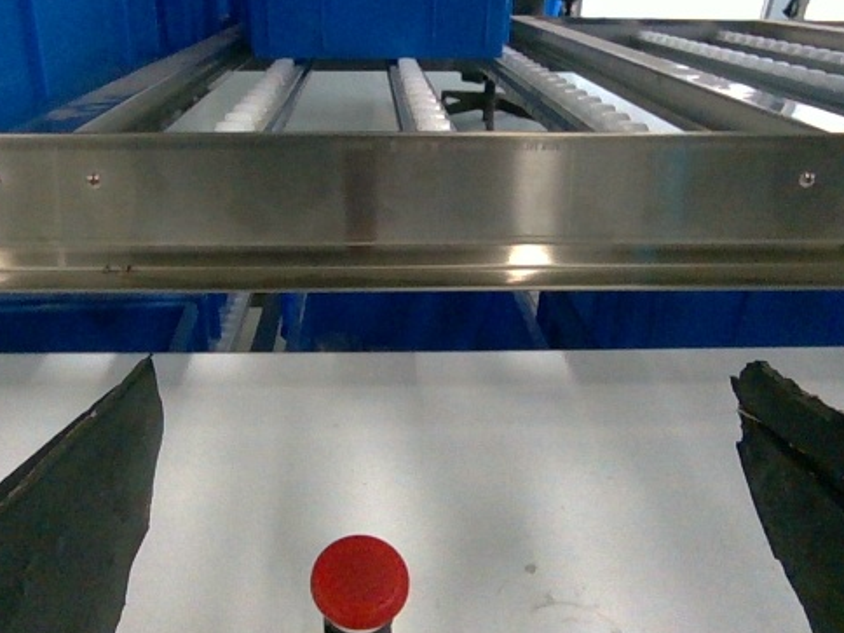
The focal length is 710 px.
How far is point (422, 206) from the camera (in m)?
0.394
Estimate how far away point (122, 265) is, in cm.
40.5
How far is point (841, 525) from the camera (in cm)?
8.1
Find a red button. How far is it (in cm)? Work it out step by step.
Position in the image: (361, 581)
Edges: (311, 592), (408, 592)
Size in the image = 408 - 311 = 97 px
Real size ≈ 3.7 cm
Distance from the camera = focal length × real size / size in the image = 710 × 3.7 / 97 = 27.1 cm
